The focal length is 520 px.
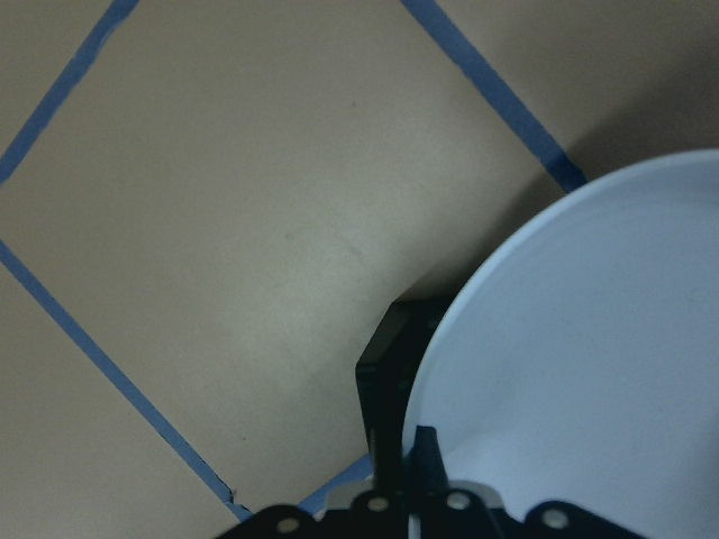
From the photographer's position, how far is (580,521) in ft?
0.339

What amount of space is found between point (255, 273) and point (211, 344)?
0.150ft

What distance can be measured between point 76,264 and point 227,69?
129 mm

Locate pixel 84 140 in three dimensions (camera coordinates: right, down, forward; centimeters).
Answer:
(-13.5, -6.4, 25.3)

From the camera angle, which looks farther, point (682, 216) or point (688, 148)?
point (688, 148)

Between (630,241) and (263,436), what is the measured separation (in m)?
0.196

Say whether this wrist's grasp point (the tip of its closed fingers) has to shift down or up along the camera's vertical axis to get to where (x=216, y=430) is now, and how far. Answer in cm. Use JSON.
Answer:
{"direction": "down", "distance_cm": 2.7}

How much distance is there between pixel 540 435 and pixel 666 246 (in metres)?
0.080

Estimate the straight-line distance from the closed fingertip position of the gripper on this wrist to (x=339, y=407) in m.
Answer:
0.100

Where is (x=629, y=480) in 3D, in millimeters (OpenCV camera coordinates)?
(103, 81, 201)

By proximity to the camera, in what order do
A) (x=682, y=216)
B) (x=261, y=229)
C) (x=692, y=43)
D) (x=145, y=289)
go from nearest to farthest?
1. (x=682, y=216)
2. (x=692, y=43)
3. (x=261, y=229)
4. (x=145, y=289)

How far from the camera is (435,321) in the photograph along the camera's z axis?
21.0 centimetres

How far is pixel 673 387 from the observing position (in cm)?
19.3

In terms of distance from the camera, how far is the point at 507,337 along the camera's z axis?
179mm

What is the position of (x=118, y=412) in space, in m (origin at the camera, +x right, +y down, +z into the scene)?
(-0.134, 0.077, 0.286)

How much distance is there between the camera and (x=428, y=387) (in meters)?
0.168

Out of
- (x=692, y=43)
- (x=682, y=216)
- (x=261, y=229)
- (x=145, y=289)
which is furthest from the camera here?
(x=145, y=289)

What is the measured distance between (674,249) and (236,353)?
0.195 metres

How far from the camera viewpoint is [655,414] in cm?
19.6

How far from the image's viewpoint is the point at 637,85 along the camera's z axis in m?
0.200

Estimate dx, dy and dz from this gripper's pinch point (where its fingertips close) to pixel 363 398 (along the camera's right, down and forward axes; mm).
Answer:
(-12, -17, 6)

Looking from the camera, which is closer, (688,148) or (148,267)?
(688,148)

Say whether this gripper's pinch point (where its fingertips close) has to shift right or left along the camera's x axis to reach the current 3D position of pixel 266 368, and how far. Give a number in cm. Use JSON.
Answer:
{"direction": "left", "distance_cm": 6.0}

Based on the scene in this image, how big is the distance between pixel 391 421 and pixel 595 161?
13.3 cm

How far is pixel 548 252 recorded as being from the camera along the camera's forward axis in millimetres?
170

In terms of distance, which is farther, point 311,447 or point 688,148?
point 311,447

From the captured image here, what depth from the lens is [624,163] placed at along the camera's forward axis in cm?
20.7
